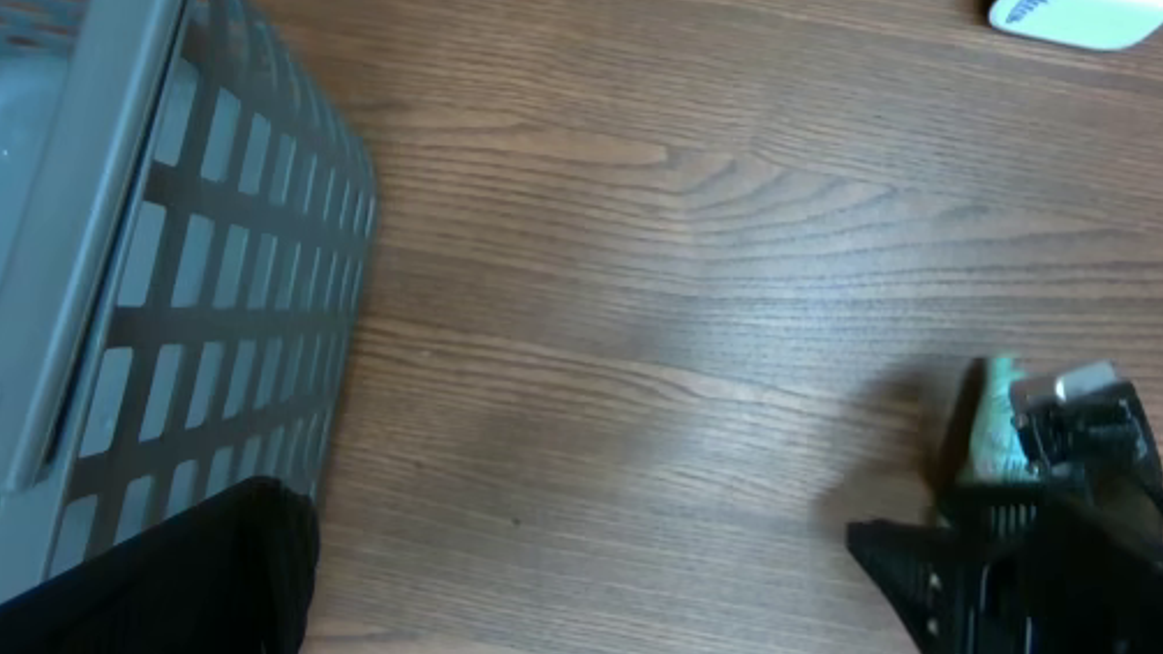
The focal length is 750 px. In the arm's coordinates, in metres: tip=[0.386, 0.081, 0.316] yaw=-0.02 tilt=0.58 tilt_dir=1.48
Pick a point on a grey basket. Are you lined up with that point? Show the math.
Grey basket: at (116, 345)
Where the gripper would land: (633, 389)
Error right in the image ≈ -0.123 m
Error up in the image ≈ 0.021 m
Image right, in the arm's axes = (cos(yaw), sin(yaw)) = (cos(-0.02), sin(-0.02)) = (1.000, -0.020)
Image up, in the arm's axes = (-sin(yaw), cos(yaw)) = (0.020, 1.000)
Move = error right · image right + error up · image up = -0.123 · (1.000, -0.020) + 0.021 · (0.020, 1.000) = (-0.123, 0.023) m
Goal = tip + move = (0.386, 0.081) + (-0.123, 0.023) = (0.263, 0.104) m
Length of the move = √((-0.123)² + 0.023²) = 0.125 m
Lined up (within 0.02 m)? 0.125 ≥ 0.02, so no
